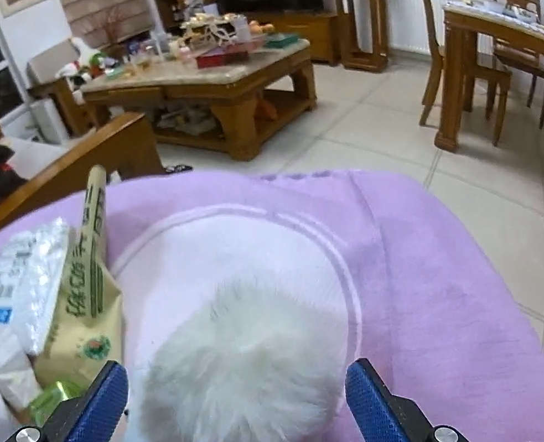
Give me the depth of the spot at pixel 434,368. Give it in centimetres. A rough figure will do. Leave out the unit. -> 14
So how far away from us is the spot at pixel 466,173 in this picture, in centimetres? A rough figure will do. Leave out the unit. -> 157
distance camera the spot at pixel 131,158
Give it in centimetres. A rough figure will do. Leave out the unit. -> 90
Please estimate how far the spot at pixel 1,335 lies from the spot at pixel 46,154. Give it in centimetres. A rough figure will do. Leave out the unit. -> 165
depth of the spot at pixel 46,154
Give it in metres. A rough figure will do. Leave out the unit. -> 1.41
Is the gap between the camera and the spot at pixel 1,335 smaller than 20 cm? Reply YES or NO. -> YES
